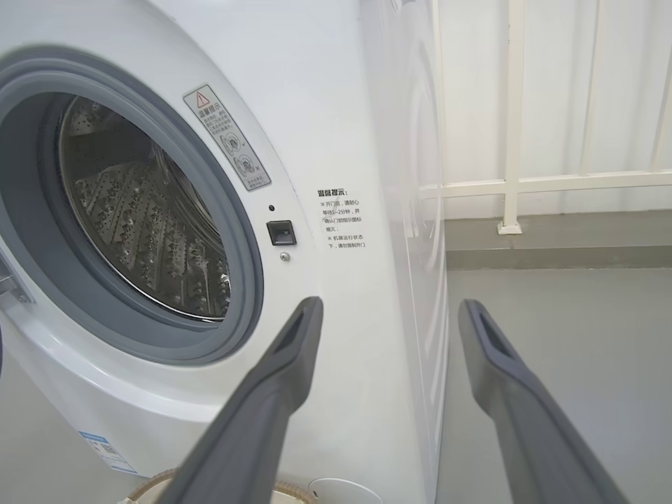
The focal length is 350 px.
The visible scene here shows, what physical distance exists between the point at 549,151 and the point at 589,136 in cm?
10.0

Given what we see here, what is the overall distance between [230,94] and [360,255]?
0.14 meters

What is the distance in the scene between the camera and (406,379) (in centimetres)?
29.3

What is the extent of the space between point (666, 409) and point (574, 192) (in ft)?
2.18

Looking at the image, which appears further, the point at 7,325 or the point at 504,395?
the point at 7,325

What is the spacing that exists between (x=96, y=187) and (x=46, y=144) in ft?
0.38

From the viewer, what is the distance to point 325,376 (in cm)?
32.4

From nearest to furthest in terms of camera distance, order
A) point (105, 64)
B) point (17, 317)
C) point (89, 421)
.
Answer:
1. point (105, 64)
2. point (17, 317)
3. point (89, 421)

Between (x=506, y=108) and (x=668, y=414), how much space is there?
744 millimetres

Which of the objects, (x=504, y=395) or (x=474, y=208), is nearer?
(x=504, y=395)

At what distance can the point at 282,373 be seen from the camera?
7.8 cm

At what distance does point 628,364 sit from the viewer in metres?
0.58

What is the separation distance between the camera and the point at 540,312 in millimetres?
763

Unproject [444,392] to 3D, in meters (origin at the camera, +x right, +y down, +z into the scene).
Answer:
(0.197, 0.257, 0.607)

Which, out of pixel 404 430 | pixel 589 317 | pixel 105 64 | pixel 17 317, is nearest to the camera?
pixel 105 64

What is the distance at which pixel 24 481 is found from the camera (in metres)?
0.66

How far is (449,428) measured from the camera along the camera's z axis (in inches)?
22.12

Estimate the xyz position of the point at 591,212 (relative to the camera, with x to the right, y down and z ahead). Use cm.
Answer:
(78.8, -12.3, 97.3)

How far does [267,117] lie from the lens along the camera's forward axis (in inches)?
8.71

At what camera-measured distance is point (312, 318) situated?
0.315 feet

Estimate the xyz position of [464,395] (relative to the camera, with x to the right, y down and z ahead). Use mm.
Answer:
(237, 267, 613)

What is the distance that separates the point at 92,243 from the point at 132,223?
121 mm
